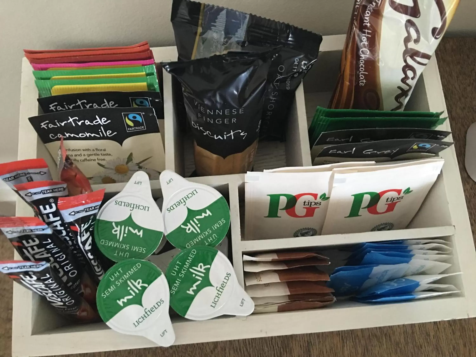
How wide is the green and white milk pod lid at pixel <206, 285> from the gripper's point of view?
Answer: 3.7 centimeters
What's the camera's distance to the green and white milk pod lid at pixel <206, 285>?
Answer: 31.0 centimeters
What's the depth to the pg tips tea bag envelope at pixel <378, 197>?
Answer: 35.4 centimeters
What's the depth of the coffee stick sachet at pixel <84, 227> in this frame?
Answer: 30.9 centimeters
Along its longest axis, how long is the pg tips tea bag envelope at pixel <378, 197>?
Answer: 7.4 centimeters
